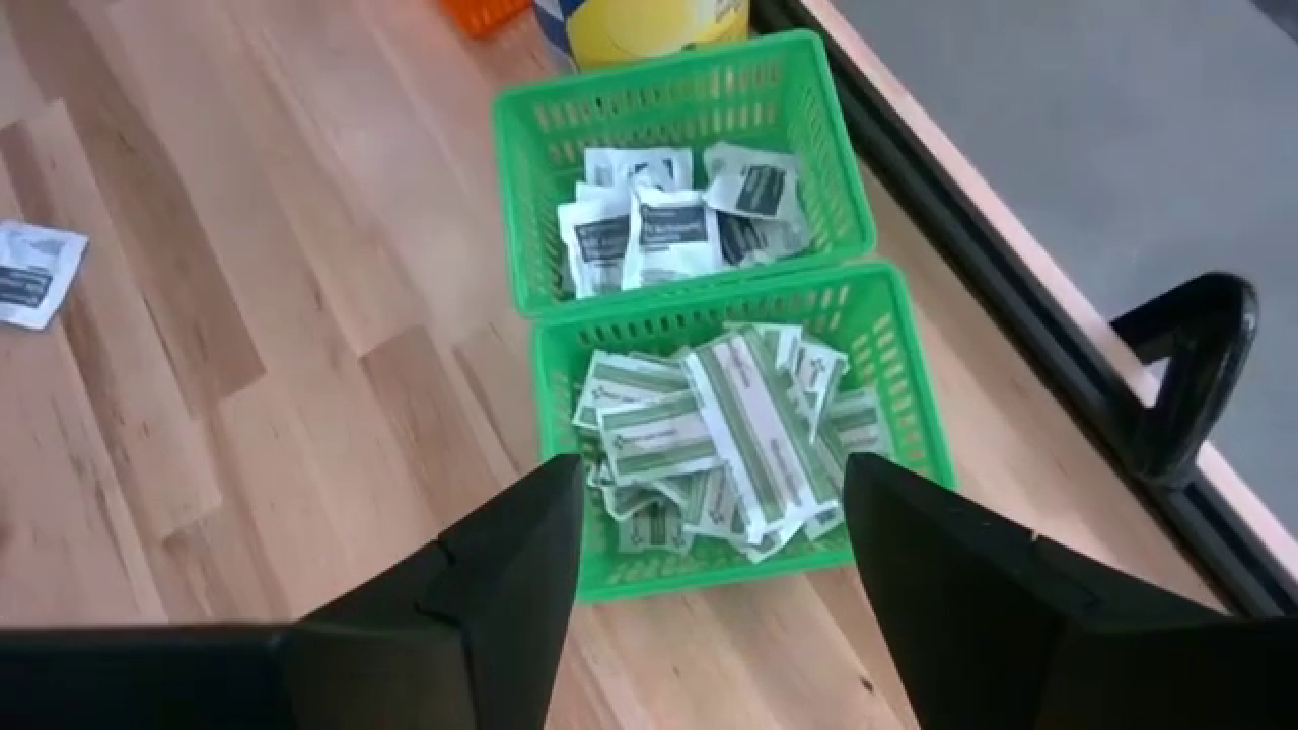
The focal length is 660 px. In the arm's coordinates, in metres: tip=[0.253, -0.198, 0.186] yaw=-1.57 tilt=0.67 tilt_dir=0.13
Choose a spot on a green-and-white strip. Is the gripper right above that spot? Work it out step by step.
Green-and-white strip: pixel (656, 434)
Going straight down, the gripper lands at: (729, 526)
Error right in the image ≈ -0.029 m
Error up in the image ≈ 0.036 m
Image right, in the arm's axes = (cos(yaw), sin(yaw)) = (cos(-1.57), sin(-1.57)) = (0.001, -1.000)
Image up, in the arm's axes = (-sin(yaw), cos(yaw)) = (1.000, 0.001)
Move = error right · image right + error up · image up = -0.029 · (0.001, -1.000) + 0.036 · (1.000, 0.001) = (0.036, 0.029) m
Target = tip + move = (0.253, -0.198) + (0.036, 0.029) = (0.289, -0.169) m
Length of the move = √(0.036² + 0.029²) = 0.046 m
Lined up (within 0.02 m)? 0.046 ≥ 0.02, so no
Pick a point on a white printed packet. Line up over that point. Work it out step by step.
White printed packet: pixel (43, 252)
Going straight down, the gripper lands at: (729, 526)
Error right in the image ≈ -0.372 m
Error up in the image ≈ 0.148 m
Image right, in the arm's axes = (cos(yaw), sin(yaw)) = (cos(-1.57), sin(-1.57)) = (0.001, -1.000)
Image up, in the arm's axes = (-sin(yaw), cos(yaw)) = (1.000, 0.001)
Move = error right · image right + error up · image up = -0.372 · (0.001, -1.000) + 0.148 · (1.000, 0.001) = (0.148, 0.372) m
Target = tip + move = (0.253, -0.198) + (0.148, 0.372) = (0.401, 0.174) m
Length of the move = √(0.148² + 0.372²) = 0.400 m
Lined up before the move (within 0.02 m)? 0.400 ≥ 0.02, so no
